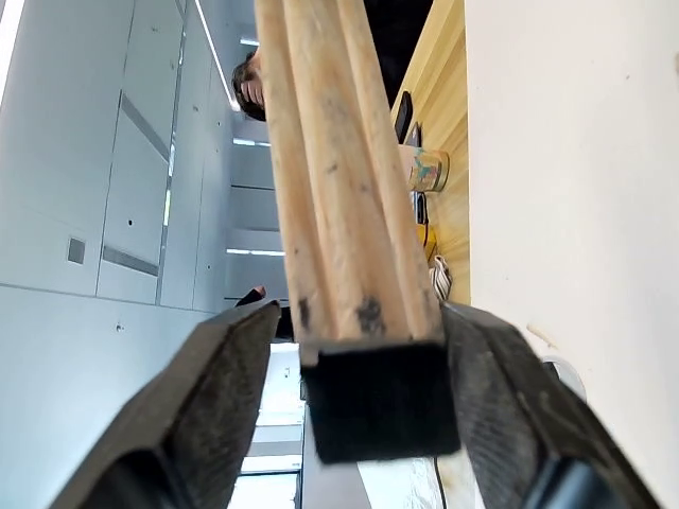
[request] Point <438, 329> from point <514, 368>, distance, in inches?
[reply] 1 in
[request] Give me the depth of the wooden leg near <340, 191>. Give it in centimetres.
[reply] 9 cm
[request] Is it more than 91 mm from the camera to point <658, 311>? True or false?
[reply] true
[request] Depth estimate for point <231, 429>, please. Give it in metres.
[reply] 0.07 m
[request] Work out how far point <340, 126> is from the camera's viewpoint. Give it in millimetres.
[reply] 97 mm
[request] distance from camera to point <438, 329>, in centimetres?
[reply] 9 cm
